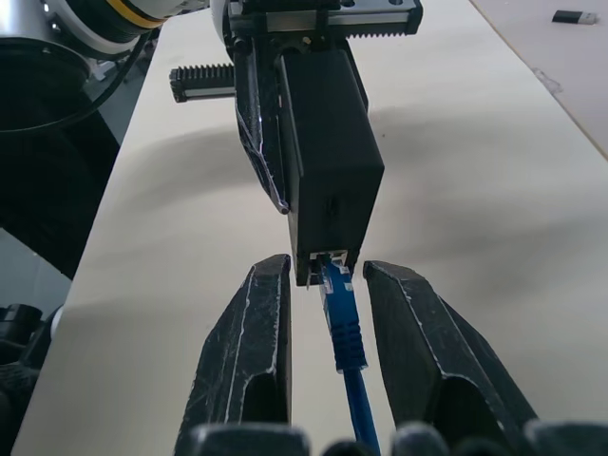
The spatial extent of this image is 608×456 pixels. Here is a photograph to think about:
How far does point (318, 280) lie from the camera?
0.406ft

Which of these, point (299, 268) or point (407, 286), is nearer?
point (407, 286)

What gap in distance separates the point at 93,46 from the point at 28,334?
0.322 meters

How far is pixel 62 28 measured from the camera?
0.225m

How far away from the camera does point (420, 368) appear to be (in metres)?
0.066

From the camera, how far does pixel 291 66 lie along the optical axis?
0.359 feet

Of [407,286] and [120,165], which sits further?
[120,165]

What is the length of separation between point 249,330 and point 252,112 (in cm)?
7.7

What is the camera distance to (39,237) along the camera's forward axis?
2.648 feet

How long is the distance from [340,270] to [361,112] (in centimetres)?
4.6

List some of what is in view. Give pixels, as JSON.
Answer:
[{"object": "still-plugged cable", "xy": [342, 322]}]

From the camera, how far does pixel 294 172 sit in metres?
0.099

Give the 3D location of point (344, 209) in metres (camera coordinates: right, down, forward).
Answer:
(0.012, -0.005, 0.102)

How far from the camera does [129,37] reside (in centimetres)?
24.3

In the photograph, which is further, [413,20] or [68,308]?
[68,308]

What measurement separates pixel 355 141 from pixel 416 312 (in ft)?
0.157

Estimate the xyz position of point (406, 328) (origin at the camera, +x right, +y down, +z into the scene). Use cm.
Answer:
(2.1, 1.9, 7.2)

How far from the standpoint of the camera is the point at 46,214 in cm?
78.8
